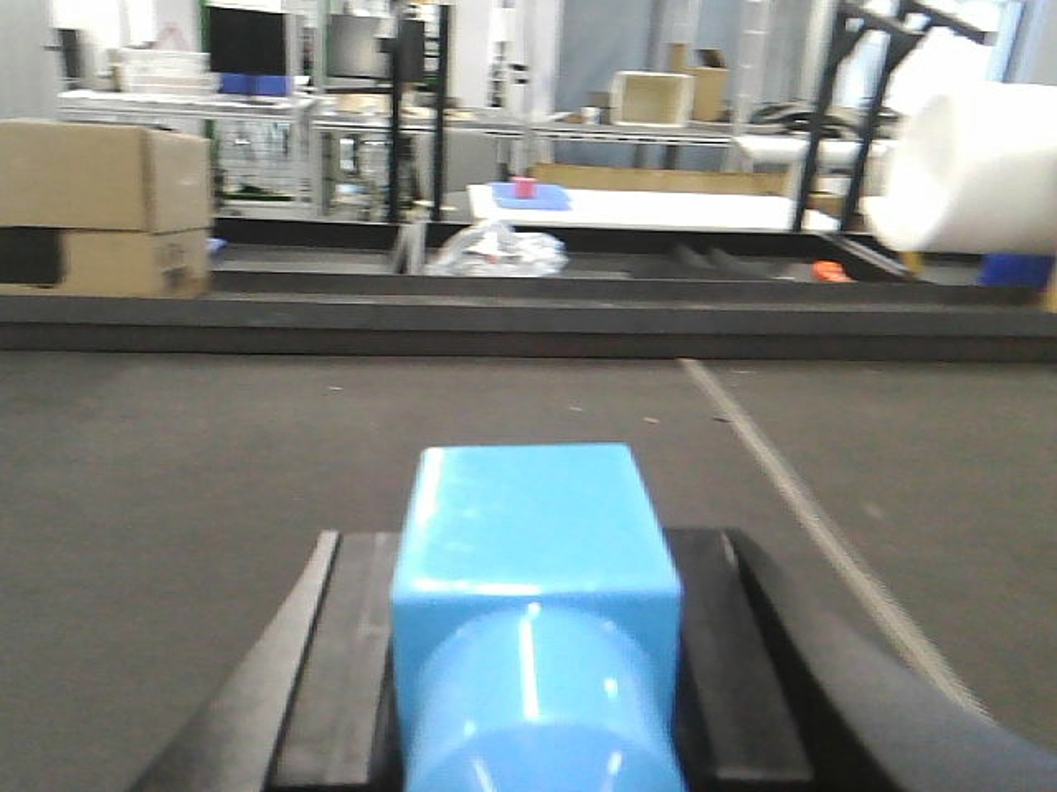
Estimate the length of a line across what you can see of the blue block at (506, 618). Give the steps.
Physical span ≈ 3.0 cm
Edges: (394, 619), (679, 617)
Span in the image = √((679 − 394)² + (619 − 617)²) = 285 px
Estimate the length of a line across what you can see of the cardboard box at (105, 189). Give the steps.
Physical span ≈ 12.2 cm
Edges: (104, 228), (108, 126)
Span in the image = √((108 − 104)² + (228 − 126)²) = 102 px
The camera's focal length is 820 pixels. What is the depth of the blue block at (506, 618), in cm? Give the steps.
Depth = focal length × physical span ÷ span in the image = 820 × 3.0 ÷ 285 = 8.6 cm
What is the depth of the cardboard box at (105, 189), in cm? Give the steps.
Depth = focal length × physical span ÷ span in the image = 820 × 12.2 ÷ 102 = 98.1 cm
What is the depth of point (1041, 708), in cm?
57.0
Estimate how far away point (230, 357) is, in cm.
107.8
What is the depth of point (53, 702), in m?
0.537
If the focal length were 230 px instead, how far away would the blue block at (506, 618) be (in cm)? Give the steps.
Depth = focal length × physical span ÷ span in the image = 230 × 3.0 ÷ 285 = 2.4 cm
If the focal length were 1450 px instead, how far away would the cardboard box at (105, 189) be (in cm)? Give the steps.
Depth = focal length × physical span ÷ span in the image = 1450 × 12.2 ÷ 102 = 173.4 cm
